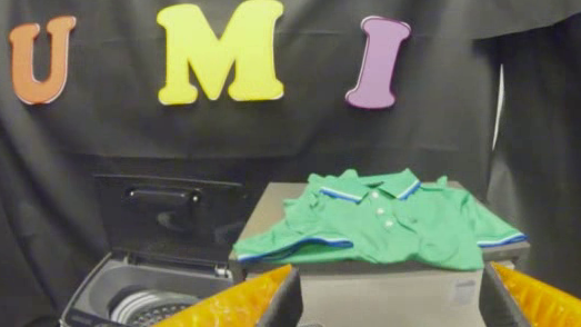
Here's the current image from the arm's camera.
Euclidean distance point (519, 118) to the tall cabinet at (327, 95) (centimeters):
no tall cabinet visible
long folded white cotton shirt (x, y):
not visible
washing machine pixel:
(149, 295)
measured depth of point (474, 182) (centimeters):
93.8
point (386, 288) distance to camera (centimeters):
40.2
